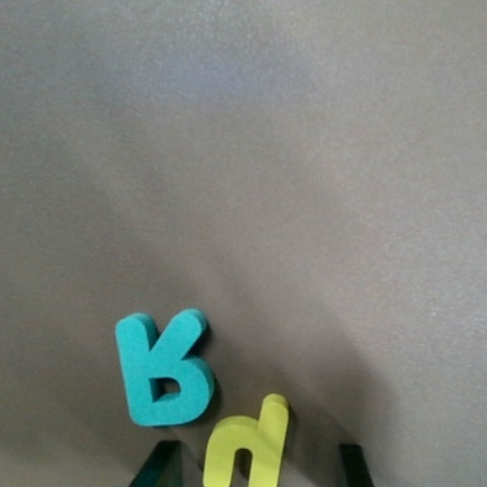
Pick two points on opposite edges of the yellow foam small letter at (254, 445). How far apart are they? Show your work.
Real span ≈ 2.2 cm
Endpoints: (209, 437), (283, 451)
Apparent span = √((283 − 209)² + (451 − 437)²) = 75 px
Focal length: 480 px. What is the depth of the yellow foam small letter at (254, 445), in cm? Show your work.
Distance from the camera = focal length × real span ÷ apparent span = 480 × 2.2 ÷ 75 = 14.1 cm
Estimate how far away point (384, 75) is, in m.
0.127
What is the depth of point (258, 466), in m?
0.144
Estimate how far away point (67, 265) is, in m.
0.141
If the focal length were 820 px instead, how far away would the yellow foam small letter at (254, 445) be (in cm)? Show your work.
Distance from the camera = focal length × real span ÷ apparent span = 820 × 2.2 ÷ 75 = 24.1 cm
